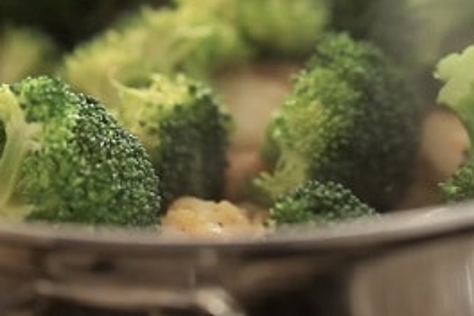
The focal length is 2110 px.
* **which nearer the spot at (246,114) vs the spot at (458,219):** The spot at (458,219).
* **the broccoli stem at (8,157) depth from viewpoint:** 17.7 inches.
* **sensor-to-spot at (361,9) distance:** 21.9 inches.
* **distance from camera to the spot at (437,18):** 20.9 inches.
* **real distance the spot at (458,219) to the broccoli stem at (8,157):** 4.1 inches.
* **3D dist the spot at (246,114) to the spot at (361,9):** 1.9 inches.
